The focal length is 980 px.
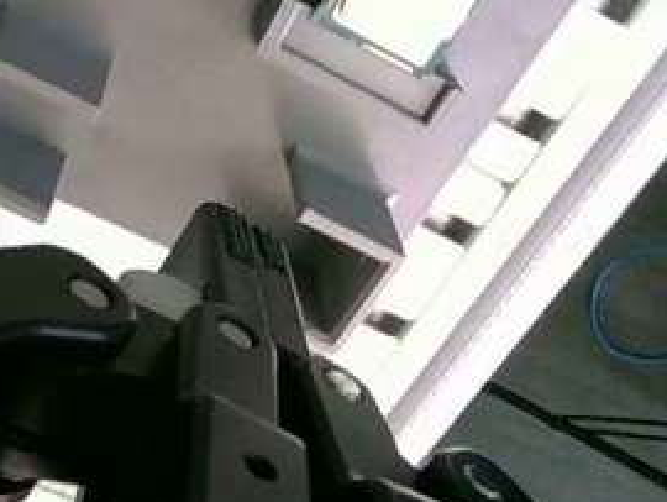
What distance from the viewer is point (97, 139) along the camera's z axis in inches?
11.53

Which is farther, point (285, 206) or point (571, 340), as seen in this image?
point (571, 340)

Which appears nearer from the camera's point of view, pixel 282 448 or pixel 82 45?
pixel 282 448

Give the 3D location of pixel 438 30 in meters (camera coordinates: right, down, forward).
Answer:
(0.027, -0.059, 0.278)

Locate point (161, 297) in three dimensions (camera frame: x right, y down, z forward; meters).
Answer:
(-0.024, 0.006, 0.133)

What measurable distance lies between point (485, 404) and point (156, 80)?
1.23m

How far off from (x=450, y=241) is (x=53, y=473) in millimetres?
239

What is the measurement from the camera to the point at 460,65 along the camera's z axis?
0.30 metres

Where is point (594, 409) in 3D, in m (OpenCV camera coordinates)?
(0.370, 0.231, 1.485)

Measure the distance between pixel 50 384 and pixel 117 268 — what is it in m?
0.22

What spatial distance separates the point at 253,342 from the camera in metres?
0.12

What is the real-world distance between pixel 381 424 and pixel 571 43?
20.6 centimetres

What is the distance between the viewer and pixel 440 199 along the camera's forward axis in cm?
32.3

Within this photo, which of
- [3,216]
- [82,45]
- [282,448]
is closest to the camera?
[282,448]

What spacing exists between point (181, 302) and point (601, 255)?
4.198ft

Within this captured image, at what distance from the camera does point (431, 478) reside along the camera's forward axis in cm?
12.2

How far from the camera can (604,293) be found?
4.560 feet

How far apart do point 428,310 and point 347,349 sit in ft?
0.10

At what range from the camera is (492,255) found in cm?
33.6

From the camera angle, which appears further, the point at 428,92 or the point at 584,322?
the point at 584,322

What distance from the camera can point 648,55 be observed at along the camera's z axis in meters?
0.31

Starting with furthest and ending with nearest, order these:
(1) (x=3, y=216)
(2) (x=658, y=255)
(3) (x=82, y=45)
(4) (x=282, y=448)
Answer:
(2) (x=658, y=255) > (1) (x=3, y=216) > (3) (x=82, y=45) > (4) (x=282, y=448)

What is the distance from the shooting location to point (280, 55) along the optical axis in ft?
0.91
